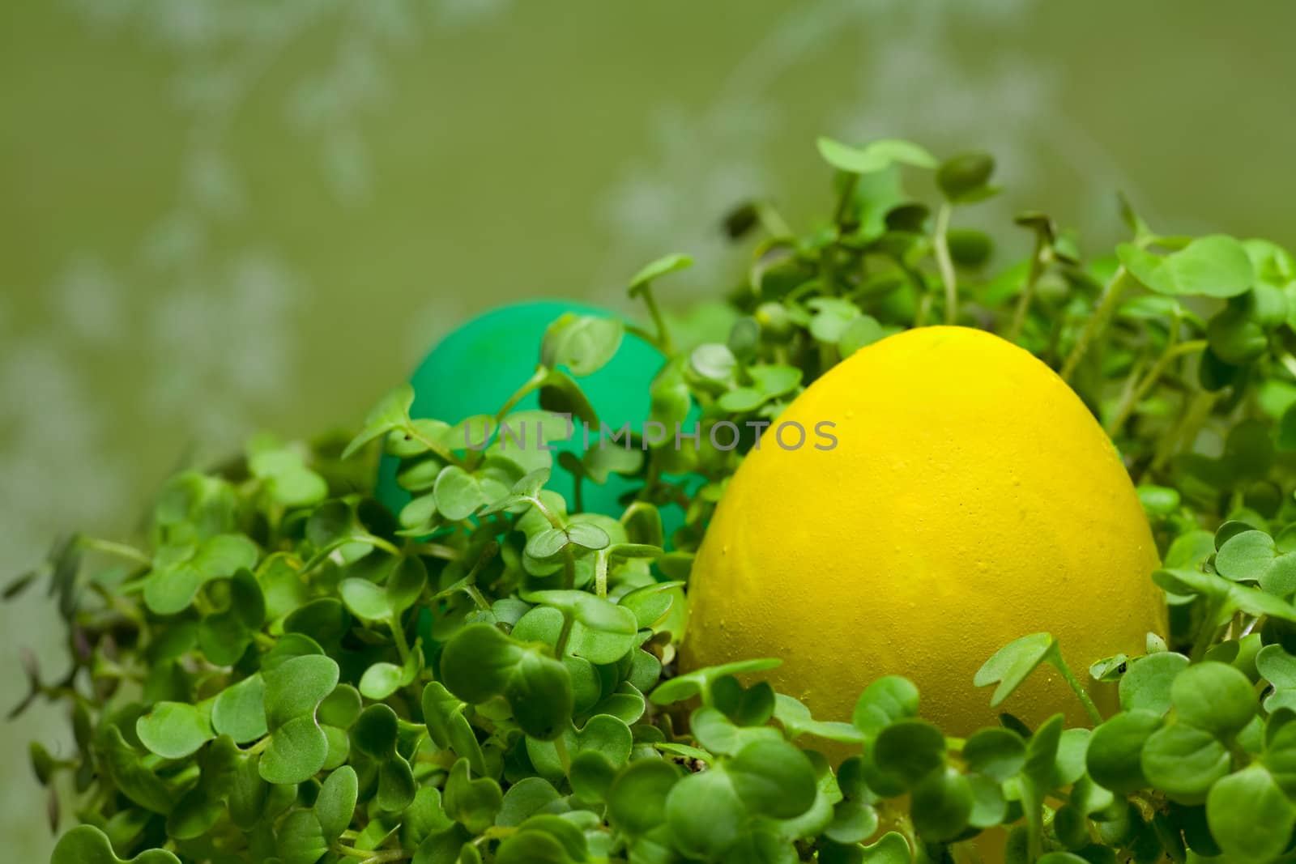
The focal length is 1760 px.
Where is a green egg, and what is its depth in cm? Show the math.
Position in the image: (507, 368)
Edges: (411, 376), (650, 404)
Size in pixels = sqrt((650 - 411)^2 + (404 - 376)^2) = 241 px
Real size: about 2.9 cm
Depth = focal length * real size / size in pixels = 1760 * 2.9 / 241 = 21.2 cm
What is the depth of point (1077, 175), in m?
0.272
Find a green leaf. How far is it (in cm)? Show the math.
Position in the image: (1192, 267)
Edges: (1121, 261), (1254, 270)
Size in pixels = sqrt((1254 - 1121)^2 + (270 - 261)^2) = 133 px
Real size: about 1.4 cm
Depth = focal length * real size / size in pixels = 1760 * 1.4 / 133 = 18.5 cm
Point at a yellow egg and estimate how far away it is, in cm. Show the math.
Position in the image: (927, 537)
Edges: (693, 568), (1137, 505)
Size in pixels = sqrt((1137 - 693)^2 + (568 - 505)^2) = 448 px
Real size: about 4.2 cm
Depth = focal length * real size / size in pixels = 1760 * 4.2 / 448 = 16.5 cm
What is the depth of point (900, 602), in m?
0.163
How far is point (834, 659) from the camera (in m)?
0.165
